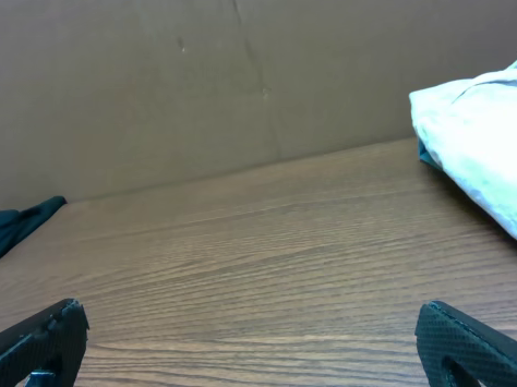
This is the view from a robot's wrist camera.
<question>Question for the scene: gripper goes 4 inches ahead in its facing direction — is the white garment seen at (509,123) still beyond it? Answer yes or no.</question>
<answer>yes</answer>
<question>distance left right from fingers to the white garment? Measure in inches. Answer in a sentence.</question>
<answer>For the fingers to line up with the white garment, the hand should shift 9.9 inches to the right.</answer>
